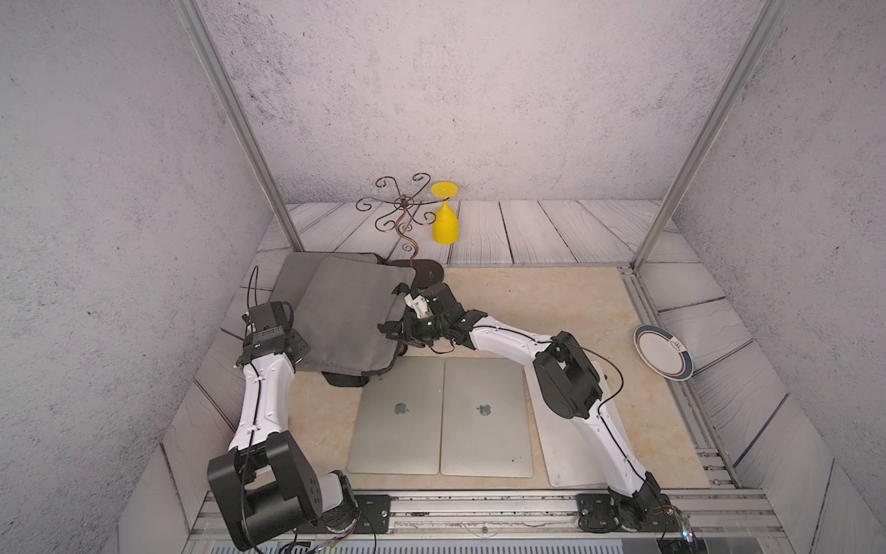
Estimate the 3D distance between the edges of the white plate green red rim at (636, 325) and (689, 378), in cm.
19.0
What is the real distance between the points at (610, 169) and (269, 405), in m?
1.014
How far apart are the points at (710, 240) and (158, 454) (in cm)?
133.5
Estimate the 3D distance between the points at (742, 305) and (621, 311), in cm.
32.2
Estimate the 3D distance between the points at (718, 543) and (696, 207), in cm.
80.9
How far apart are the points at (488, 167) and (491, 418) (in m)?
0.688
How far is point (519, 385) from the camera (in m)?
0.939
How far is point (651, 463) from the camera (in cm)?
81.8
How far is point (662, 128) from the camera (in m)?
0.912
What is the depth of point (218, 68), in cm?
78.4
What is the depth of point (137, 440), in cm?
59.9
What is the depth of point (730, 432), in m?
0.862
